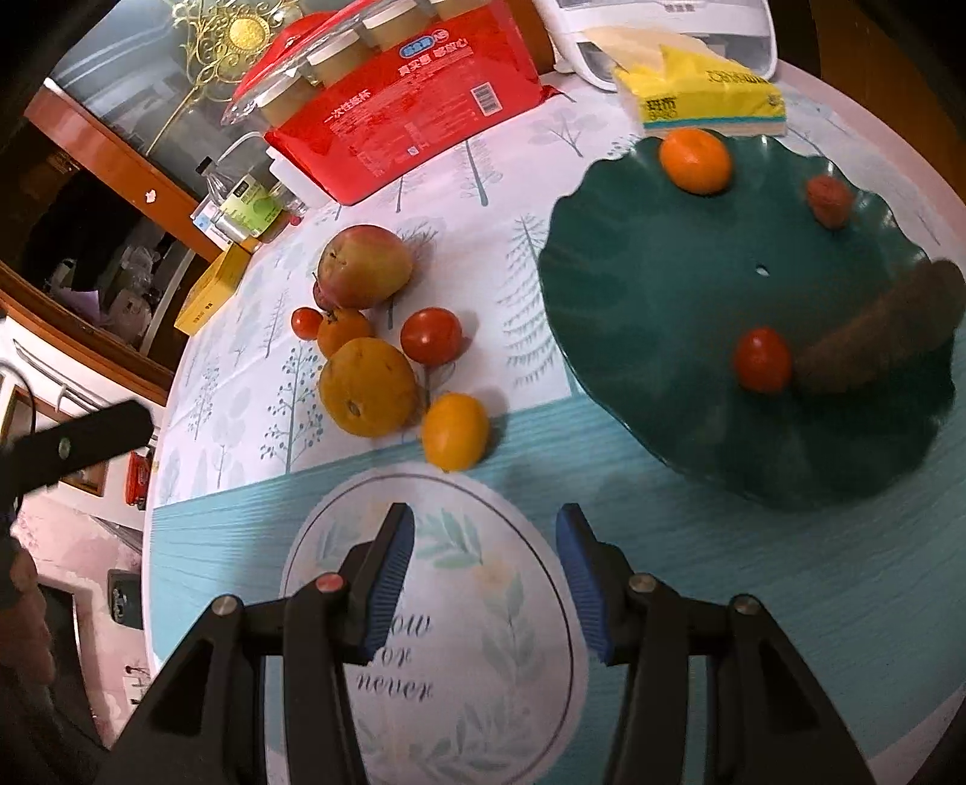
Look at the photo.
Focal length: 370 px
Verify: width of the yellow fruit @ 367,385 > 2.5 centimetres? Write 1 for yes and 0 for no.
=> 1
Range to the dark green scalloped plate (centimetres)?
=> 16.8
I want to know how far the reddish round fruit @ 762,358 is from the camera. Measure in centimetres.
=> 11.1
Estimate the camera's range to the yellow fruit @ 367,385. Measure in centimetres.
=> 17.7
